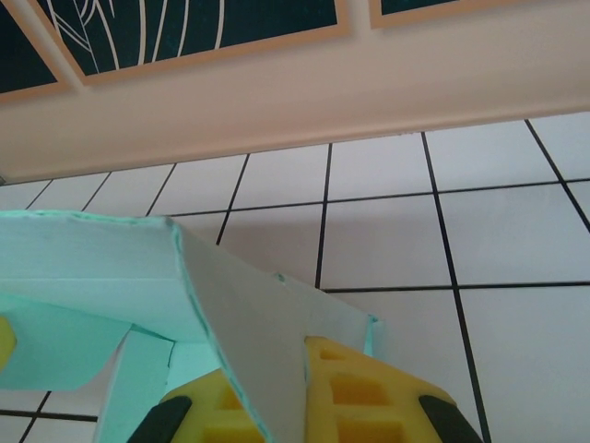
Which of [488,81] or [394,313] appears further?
[488,81]

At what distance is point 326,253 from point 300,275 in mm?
29

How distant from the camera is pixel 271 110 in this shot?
43.3cm

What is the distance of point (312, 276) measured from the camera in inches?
11.50

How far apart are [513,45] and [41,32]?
19.70 inches

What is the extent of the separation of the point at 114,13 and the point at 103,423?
38.7 cm

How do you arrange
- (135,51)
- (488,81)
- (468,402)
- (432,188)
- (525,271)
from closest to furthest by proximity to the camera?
(468,402), (525,271), (432,188), (488,81), (135,51)

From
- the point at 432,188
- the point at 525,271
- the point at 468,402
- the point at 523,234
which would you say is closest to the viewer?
the point at 468,402

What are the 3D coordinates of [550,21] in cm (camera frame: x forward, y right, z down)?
(33.1, 23.5, -18.6)

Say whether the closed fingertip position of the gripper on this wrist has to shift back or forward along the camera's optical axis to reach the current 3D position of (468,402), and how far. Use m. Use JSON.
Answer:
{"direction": "forward", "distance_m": 0.111}

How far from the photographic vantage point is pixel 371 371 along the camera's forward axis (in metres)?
0.072

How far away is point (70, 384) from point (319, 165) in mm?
291

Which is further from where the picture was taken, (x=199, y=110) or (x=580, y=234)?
(x=199, y=110)

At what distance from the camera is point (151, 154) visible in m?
0.501

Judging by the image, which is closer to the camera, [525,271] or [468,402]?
[468,402]

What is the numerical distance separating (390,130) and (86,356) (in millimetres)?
358

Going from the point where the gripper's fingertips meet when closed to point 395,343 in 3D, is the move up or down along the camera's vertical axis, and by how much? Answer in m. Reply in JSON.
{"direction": "down", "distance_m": 0.043}

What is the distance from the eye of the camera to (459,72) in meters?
0.373

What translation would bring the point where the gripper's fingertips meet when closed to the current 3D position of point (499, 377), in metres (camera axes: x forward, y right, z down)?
(0.117, 0.117, 0.054)

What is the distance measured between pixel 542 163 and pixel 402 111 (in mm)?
152

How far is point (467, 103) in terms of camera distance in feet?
1.286

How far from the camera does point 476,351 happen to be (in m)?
0.223

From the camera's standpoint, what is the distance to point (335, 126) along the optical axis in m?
0.433

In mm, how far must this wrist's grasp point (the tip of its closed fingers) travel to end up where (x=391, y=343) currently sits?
164

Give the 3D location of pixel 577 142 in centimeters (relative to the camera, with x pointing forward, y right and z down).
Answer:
(32.6, 25.6, -7.5)

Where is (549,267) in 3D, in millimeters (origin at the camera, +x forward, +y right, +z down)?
(250, 177, 29)

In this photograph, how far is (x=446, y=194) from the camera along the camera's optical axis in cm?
32.0
